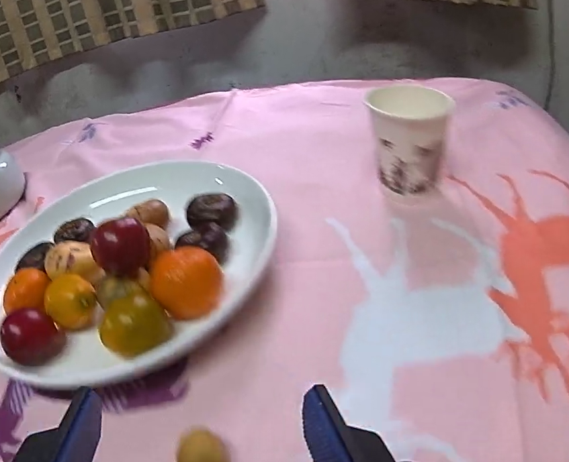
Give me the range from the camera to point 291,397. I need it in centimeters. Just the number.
21.5

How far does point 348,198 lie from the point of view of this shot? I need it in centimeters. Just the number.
35.2

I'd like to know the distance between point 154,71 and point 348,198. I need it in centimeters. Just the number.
84.4

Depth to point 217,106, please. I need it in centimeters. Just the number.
54.2

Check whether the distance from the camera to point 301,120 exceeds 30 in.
Nope

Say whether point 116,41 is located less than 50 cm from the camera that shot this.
Nope

